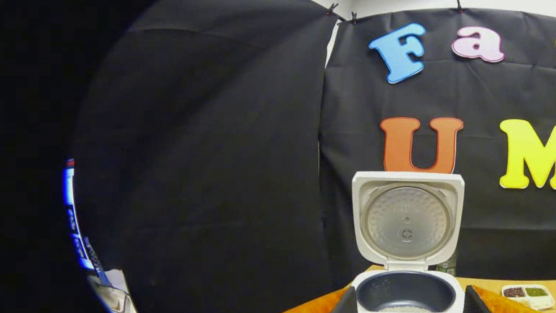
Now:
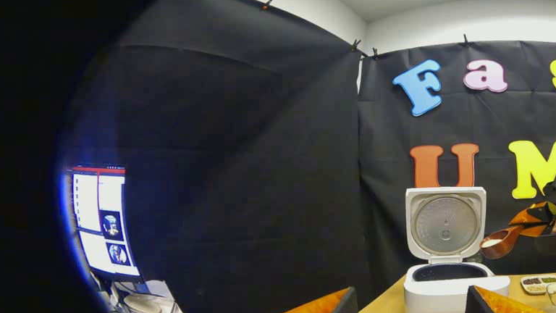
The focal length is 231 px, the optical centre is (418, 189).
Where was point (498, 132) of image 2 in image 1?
[488, 108]
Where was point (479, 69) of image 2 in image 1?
[472, 36]
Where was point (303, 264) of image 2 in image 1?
[253, 255]
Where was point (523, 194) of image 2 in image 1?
[513, 183]
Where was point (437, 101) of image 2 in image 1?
[418, 67]
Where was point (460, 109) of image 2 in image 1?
[444, 77]
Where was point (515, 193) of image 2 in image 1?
[504, 182]
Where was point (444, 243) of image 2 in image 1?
[405, 246]
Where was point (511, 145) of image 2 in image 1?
[503, 124]
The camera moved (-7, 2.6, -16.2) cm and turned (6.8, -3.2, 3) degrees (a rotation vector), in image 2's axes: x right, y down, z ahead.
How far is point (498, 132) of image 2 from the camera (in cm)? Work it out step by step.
Same point in image 1: (488, 108)
Lens distortion: too large to triangulate
Estimated depth ≈ 98.2 cm
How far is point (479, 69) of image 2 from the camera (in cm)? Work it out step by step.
Same point in image 1: (472, 36)
Lens distortion: too large to triangulate
Estimated depth ≈ 100.9 cm
